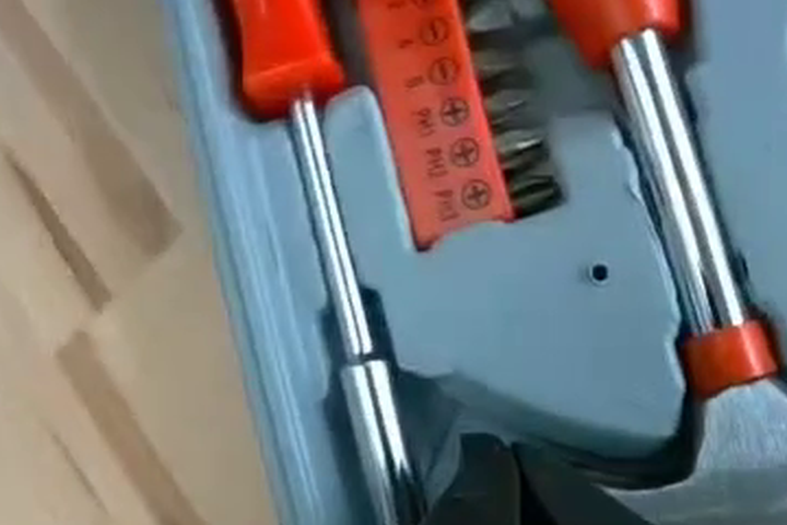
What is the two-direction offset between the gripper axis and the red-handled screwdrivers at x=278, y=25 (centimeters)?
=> Shift 4.1 centimeters left and 6.6 centimeters up.
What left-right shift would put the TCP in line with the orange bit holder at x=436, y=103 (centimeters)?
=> About 1.4 centimeters left.
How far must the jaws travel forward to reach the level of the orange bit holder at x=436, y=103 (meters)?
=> Estimated 0.032 meters.
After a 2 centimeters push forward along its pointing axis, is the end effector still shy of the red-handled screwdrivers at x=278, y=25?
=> Yes
